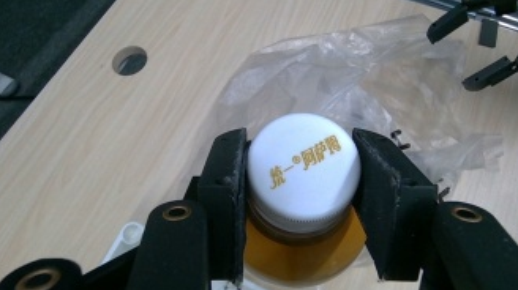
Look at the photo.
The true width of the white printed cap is 30 millimetres.
